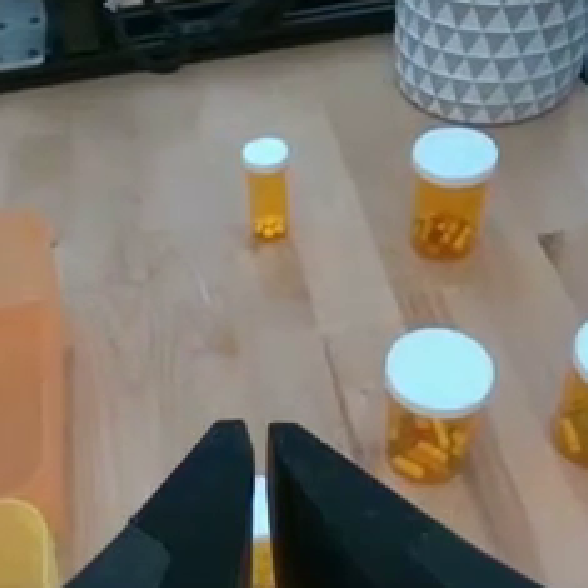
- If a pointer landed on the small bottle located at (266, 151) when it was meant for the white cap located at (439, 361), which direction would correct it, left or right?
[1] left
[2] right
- [2] right
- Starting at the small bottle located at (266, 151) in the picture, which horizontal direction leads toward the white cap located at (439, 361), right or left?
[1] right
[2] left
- [1] right
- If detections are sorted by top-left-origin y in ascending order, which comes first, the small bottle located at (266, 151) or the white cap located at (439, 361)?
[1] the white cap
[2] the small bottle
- [2] the small bottle
